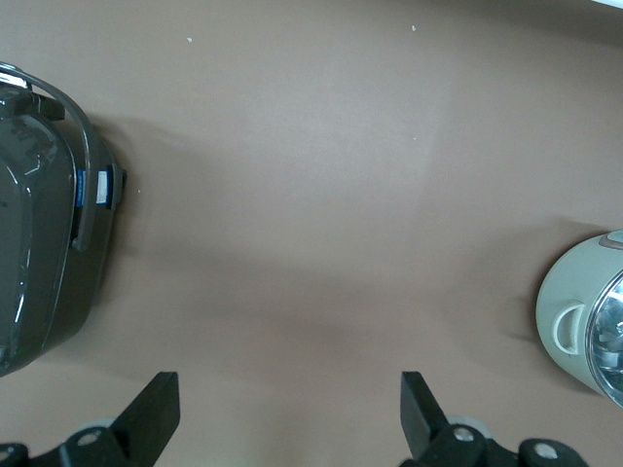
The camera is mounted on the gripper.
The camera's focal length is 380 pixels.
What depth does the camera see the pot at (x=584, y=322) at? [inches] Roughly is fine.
It's roughly 20in from the lens.

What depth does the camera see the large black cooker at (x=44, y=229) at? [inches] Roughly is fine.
17in or so.

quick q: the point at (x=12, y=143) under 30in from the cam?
yes

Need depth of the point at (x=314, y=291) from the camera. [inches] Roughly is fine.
Close to 24in.

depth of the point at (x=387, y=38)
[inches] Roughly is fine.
Approximately 22in.

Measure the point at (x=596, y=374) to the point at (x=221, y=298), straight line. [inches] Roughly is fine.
Straight line: 22in.

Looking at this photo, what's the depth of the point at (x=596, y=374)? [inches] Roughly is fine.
20in.

